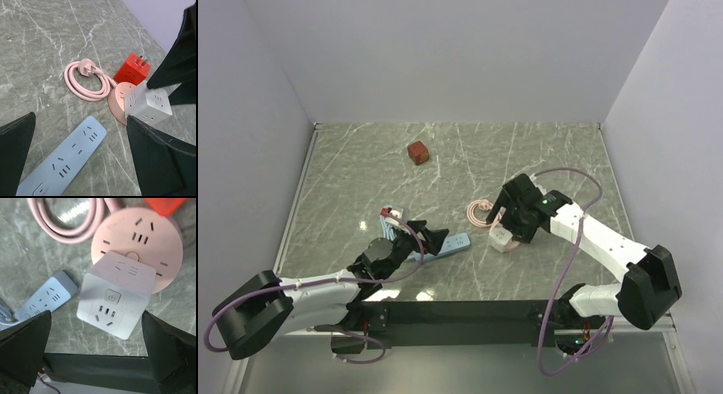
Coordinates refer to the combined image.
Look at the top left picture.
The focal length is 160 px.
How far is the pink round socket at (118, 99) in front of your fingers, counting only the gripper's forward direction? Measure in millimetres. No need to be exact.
124 millimeters
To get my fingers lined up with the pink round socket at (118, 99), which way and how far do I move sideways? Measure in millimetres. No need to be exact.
right: 67 millimeters
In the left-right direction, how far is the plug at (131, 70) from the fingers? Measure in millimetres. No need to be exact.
right: 105 millimeters
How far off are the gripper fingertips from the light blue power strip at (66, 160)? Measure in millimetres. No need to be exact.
94 millimeters
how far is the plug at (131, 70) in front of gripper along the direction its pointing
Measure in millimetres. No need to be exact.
201 millimeters
